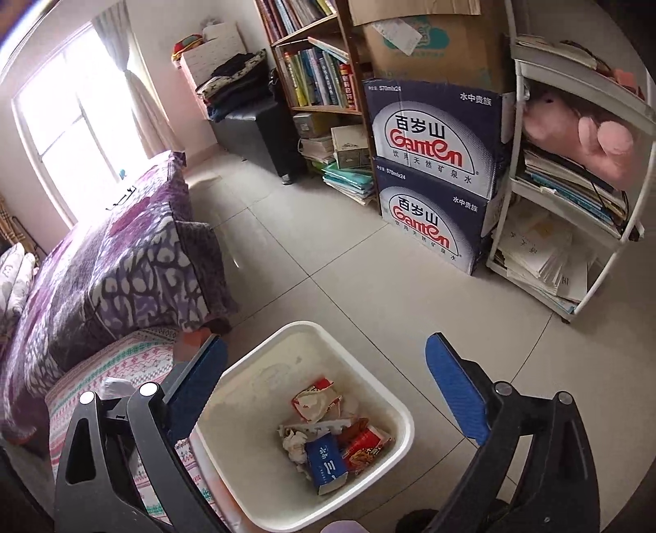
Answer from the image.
[INFO] point (203, 294) minus point (476, 81) depth: 7.5 in
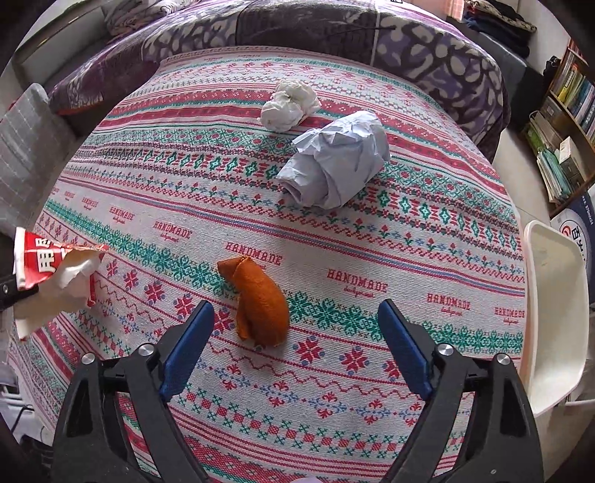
[INFO] point (154, 119) minus point (178, 378) depth: 5.7 in
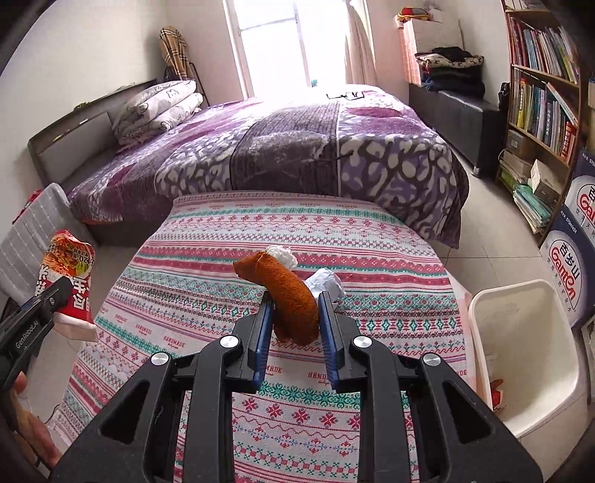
[INFO] point (331, 48) minus point (218, 118) depth: 25.0 in
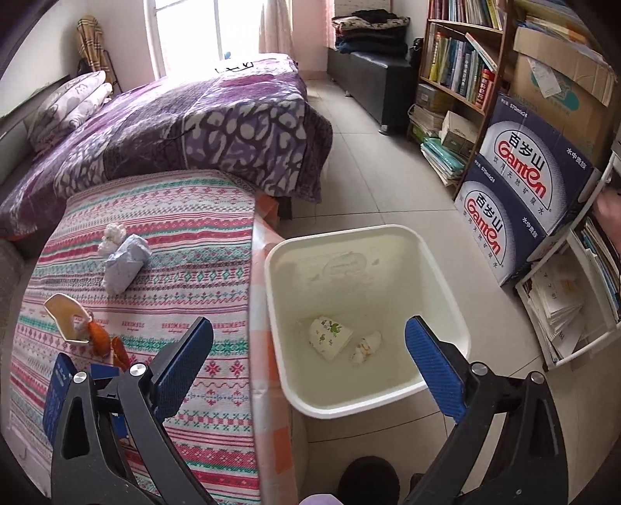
[INFO] point (506, 208) minus point (264, 328) depth: 9.9 in
